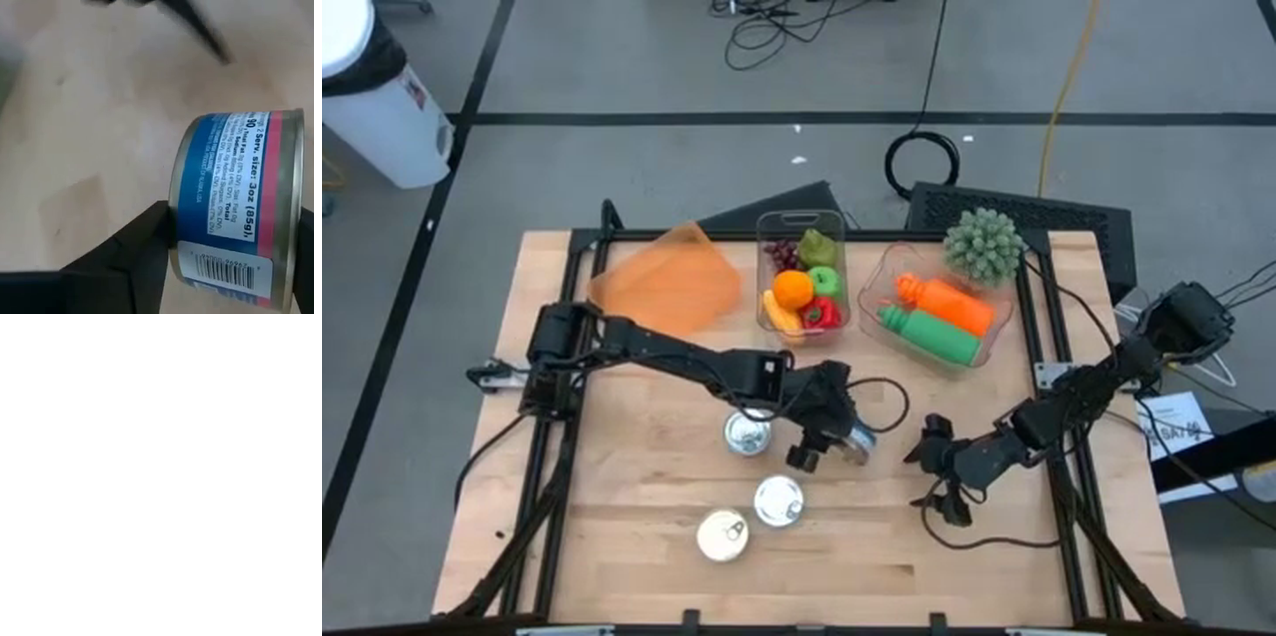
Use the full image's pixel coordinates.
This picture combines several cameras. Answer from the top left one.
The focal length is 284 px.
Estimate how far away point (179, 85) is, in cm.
21.1
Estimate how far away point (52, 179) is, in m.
0.203
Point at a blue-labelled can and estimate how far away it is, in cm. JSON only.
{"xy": [237, 205], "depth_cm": 8.4}
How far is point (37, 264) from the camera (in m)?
0.183
